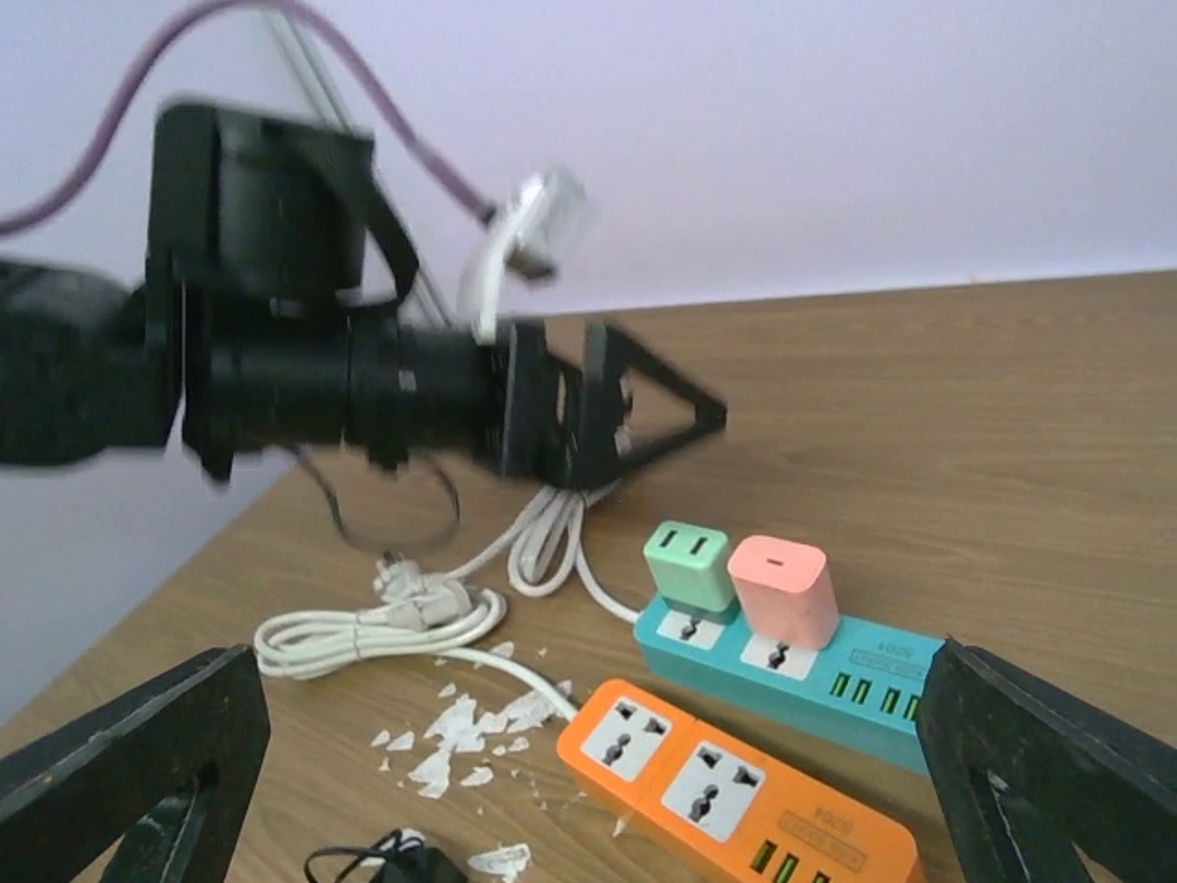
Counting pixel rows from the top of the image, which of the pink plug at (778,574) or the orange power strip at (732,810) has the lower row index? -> the pink plug
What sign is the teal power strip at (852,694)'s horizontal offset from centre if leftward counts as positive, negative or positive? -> negative
